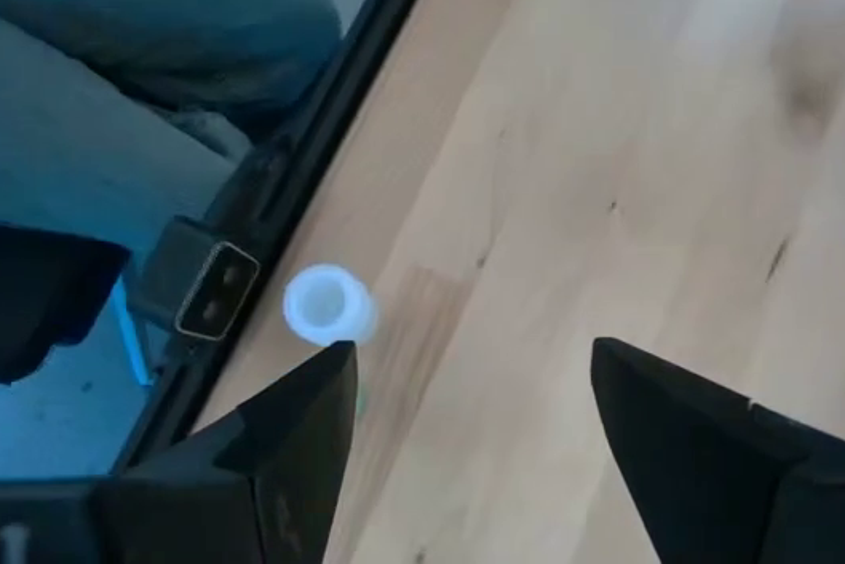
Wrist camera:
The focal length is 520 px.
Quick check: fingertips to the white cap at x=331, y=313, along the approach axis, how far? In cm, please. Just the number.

9.2

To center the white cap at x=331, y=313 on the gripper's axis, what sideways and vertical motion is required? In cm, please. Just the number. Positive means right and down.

(-5.1, 3.2)

